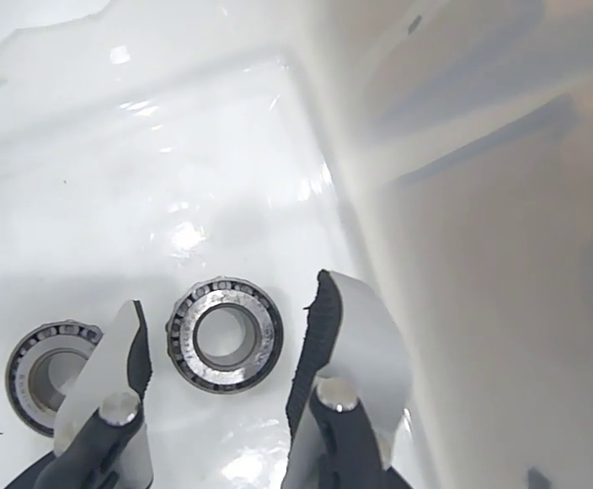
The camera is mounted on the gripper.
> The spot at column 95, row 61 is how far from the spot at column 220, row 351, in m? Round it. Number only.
0.11
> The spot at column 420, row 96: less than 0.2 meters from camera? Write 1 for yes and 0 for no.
1
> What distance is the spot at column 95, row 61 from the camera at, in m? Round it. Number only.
0.13
